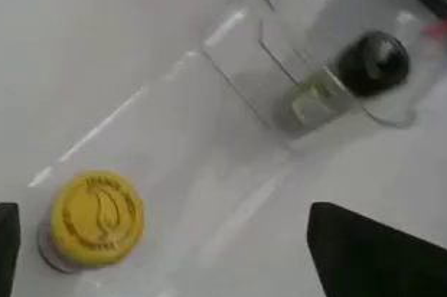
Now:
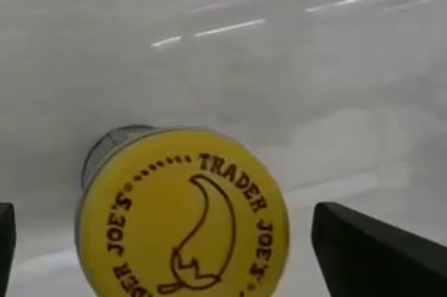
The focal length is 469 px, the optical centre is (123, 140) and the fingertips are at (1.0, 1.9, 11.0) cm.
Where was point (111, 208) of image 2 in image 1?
[62, 209]
